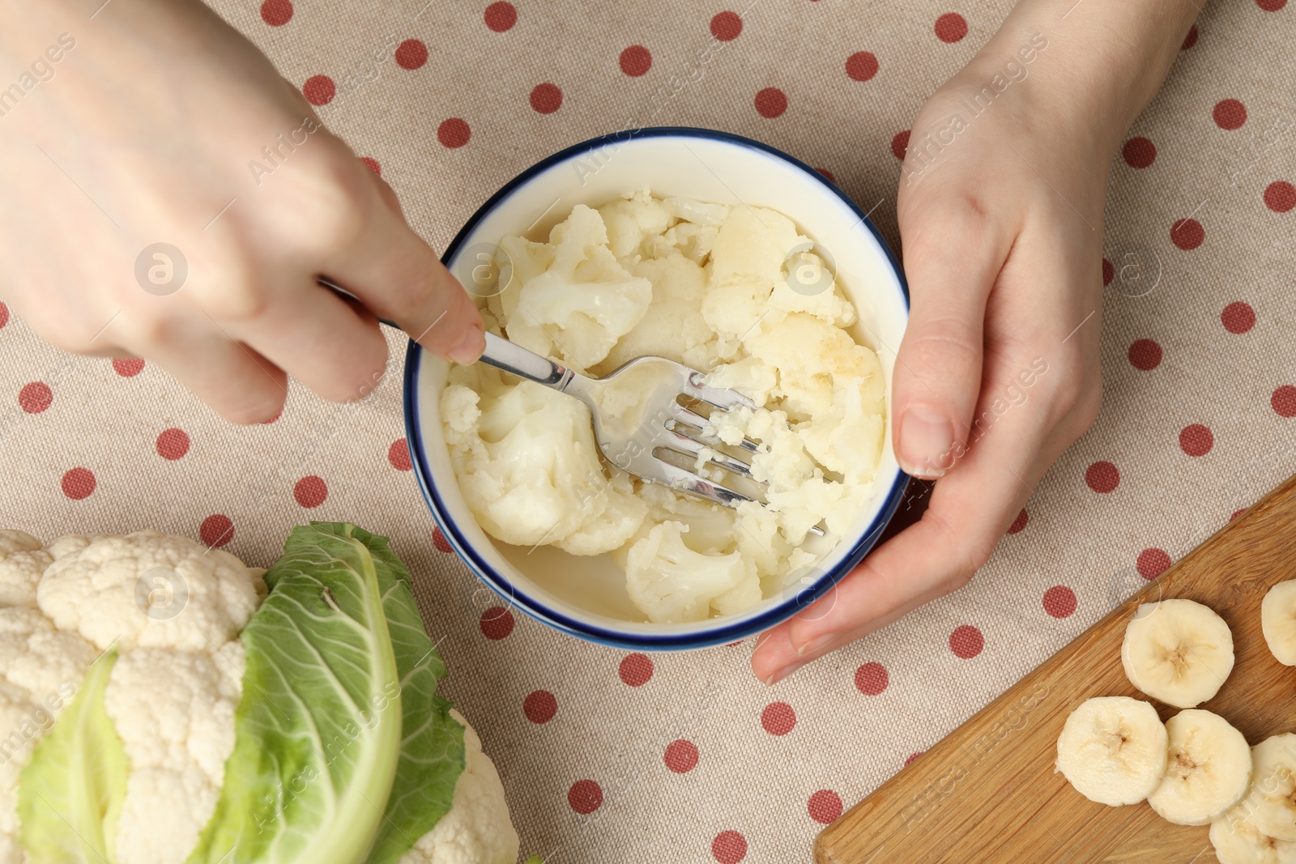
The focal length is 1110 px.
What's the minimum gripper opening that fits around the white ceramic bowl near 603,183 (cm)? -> 12.9 cm.
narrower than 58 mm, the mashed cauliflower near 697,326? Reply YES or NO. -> NO.
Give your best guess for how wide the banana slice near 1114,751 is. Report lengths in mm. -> 29 mm.
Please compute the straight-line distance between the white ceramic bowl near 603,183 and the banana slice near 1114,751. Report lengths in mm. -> 200 mm.
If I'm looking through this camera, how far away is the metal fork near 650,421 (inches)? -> 11.3 in.
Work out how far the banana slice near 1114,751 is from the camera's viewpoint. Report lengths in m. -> 0.295 m.
